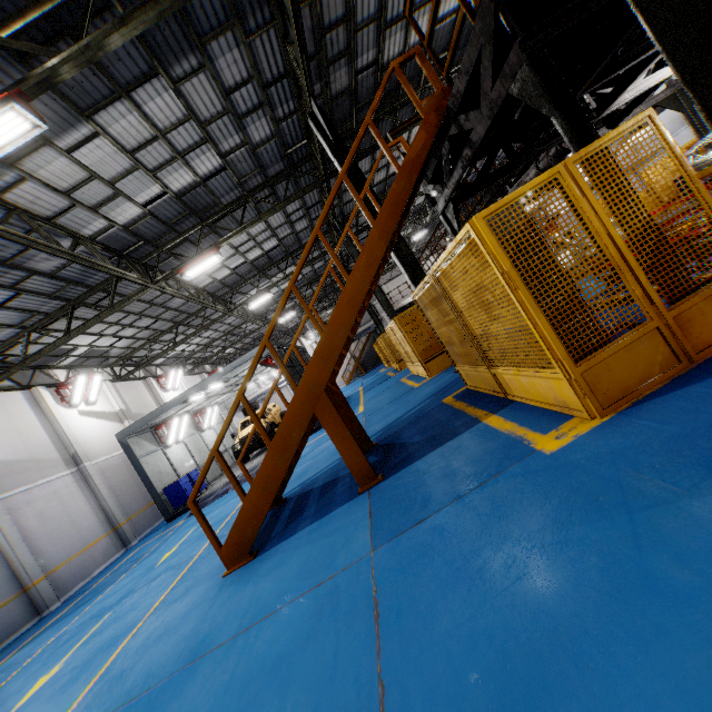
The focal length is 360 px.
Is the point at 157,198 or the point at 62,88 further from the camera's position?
the point at 157,198

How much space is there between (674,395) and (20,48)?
32.6 ft

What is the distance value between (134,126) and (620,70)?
9880 millimetres

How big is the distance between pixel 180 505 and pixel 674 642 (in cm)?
1762

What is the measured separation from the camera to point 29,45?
560 centimetres

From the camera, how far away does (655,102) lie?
31.6 ft

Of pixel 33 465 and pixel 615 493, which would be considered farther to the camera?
pixel 33 465

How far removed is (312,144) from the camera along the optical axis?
1184cm

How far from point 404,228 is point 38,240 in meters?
25.7

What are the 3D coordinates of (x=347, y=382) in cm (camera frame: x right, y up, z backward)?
(-96, -301, -4103)

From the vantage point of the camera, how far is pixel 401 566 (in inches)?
117

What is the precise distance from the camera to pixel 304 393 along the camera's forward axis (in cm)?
527

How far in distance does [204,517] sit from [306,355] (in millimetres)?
19050

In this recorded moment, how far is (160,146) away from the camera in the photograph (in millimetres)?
9344

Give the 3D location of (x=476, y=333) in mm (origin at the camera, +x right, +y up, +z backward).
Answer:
(1724, 326, -5086)

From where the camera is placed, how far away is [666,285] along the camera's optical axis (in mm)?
3639

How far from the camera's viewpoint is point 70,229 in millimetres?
10156

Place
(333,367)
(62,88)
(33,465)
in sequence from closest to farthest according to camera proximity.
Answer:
(333,367) < (62,88) < (33,465)

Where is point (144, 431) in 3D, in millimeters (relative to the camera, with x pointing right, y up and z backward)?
(-10111, -3583, -16984)

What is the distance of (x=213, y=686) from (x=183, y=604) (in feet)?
8.83

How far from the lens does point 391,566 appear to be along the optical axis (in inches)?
121

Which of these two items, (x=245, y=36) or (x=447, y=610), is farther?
(x=245, y=36)

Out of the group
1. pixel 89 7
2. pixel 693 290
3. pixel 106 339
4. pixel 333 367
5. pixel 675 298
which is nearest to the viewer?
pixel 693 290
